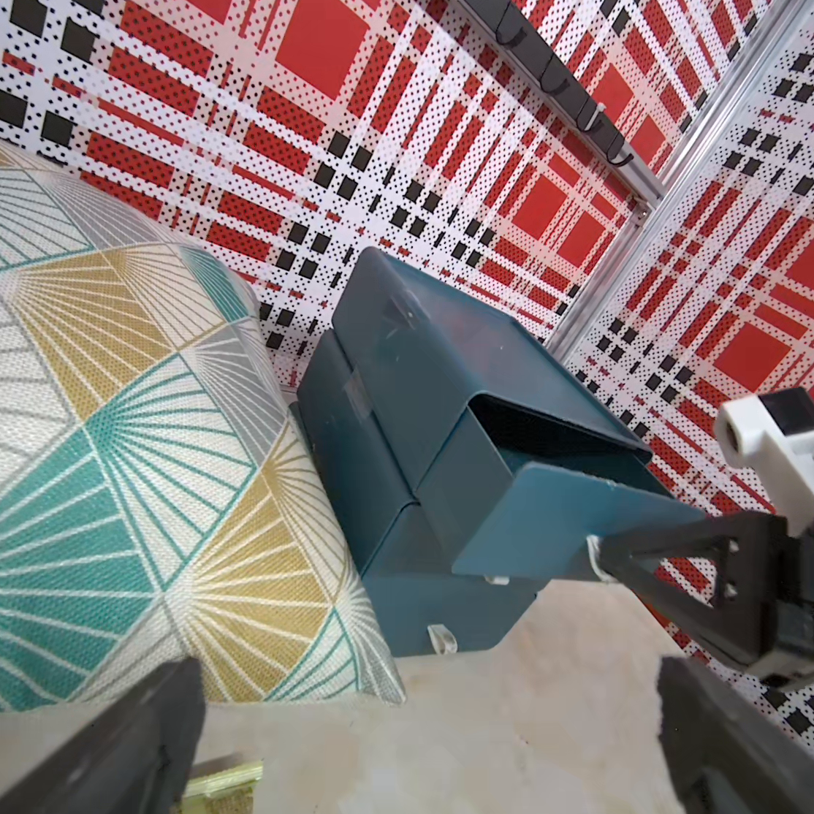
**Looking at the image, how far left or right of the fingertips is the patterned cushion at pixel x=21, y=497 in inches? Use signs: + is left.**
6.0

**How much more forward travel do the fingers need to be level with the patterned cushion in inches?**
3.5

